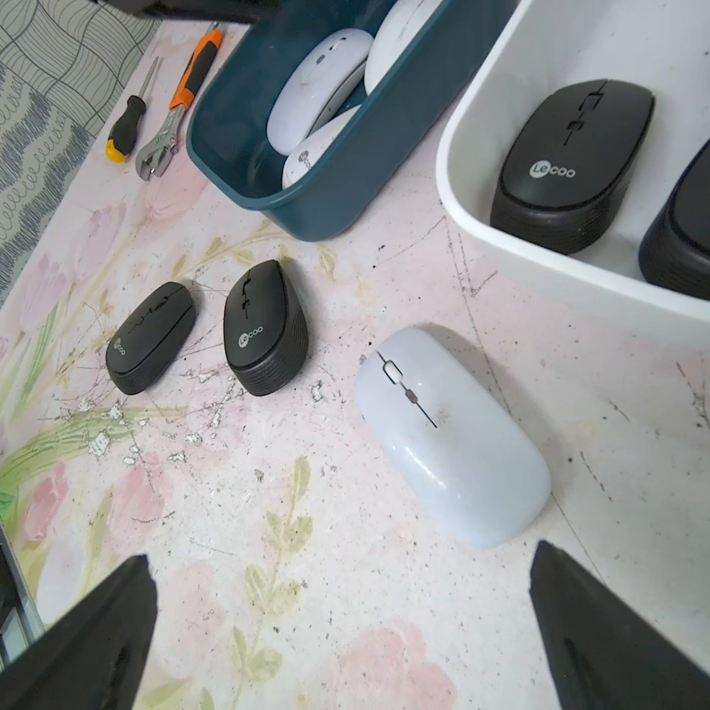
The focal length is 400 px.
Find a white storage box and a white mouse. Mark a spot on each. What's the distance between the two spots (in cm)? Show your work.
White storage box: at (651, 42), depth ≈ 21.8 cm
White mouse: at (328, 75), depth ≈ 31.0 cm
Offset in the image plane ≈ 18.5 cm
Depth offset = 31.0 − 21.8 = 9.2 cm
Total distance = √(offset in the image plane² + depth offset²) = √(18.5² + 9.2²) = 20.7 cm
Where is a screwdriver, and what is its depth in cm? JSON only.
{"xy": [122, 136], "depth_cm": 48.0}
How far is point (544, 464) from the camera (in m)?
0.176
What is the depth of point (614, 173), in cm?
18.2
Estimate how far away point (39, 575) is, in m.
0.340
